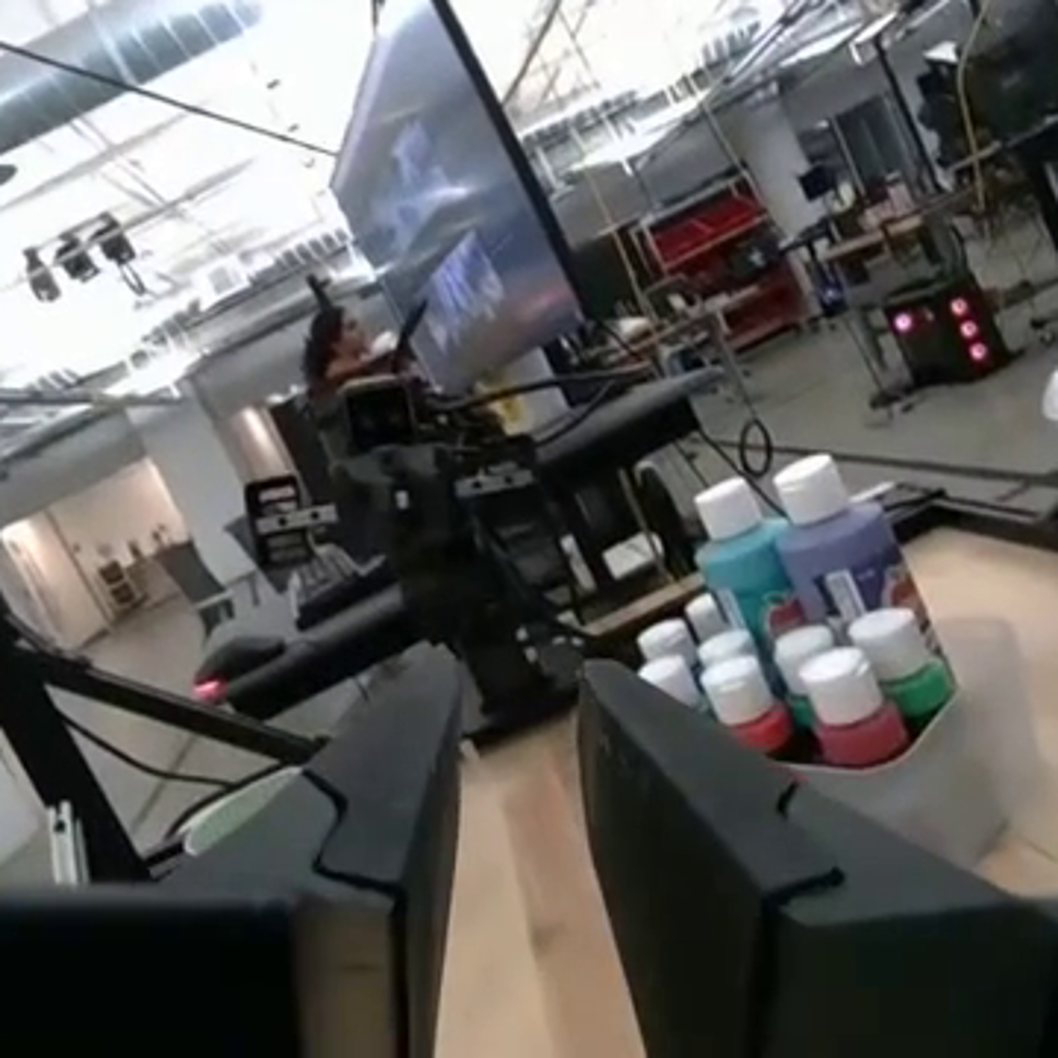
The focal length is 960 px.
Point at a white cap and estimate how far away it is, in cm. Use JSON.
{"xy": [839, 677], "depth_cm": 37.9}
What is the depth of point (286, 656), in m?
1.135
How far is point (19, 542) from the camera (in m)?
4.768
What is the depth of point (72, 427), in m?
4.836
